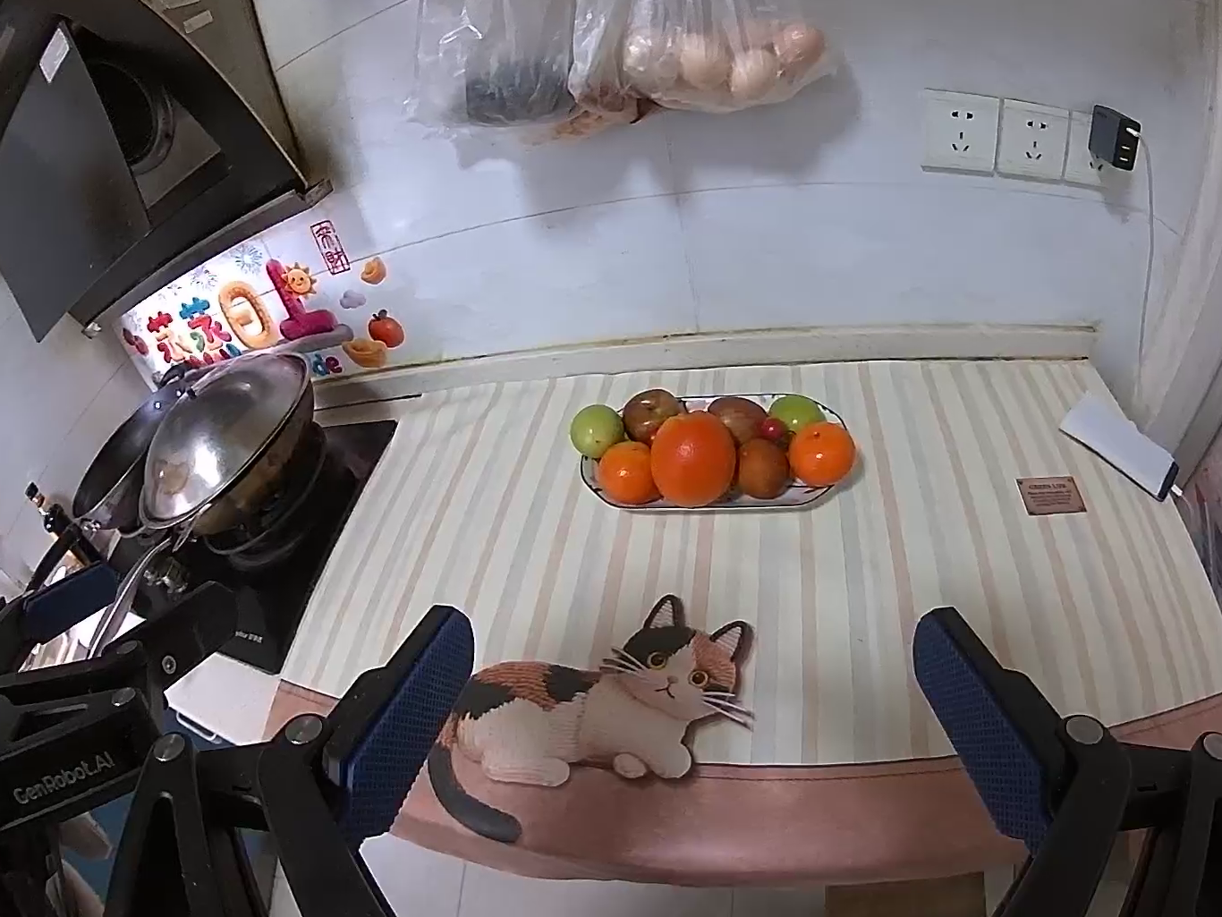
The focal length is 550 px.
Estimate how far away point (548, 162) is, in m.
0.53
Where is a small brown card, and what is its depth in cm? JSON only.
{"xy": [1045, 496], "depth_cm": 49.1}
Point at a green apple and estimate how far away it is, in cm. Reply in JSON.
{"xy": [598, 427], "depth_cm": 54.8}
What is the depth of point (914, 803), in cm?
32.3
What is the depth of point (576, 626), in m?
0.47
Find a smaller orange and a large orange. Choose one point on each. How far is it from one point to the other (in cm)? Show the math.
Smaller orange: at (821, 451), depth: about 49.4 cm
Large orange: at (692, 451), depth: about 48.4 cm
Gap in the image plane: about 11.7 cm
Depth gap = 49.4 - 48.4 = 1.0 cm
Distance = sqrt(gap in the image plane^2 + depth gap^2) = sqrt(11.7^2 + 1.0^2) = 11.7 cm
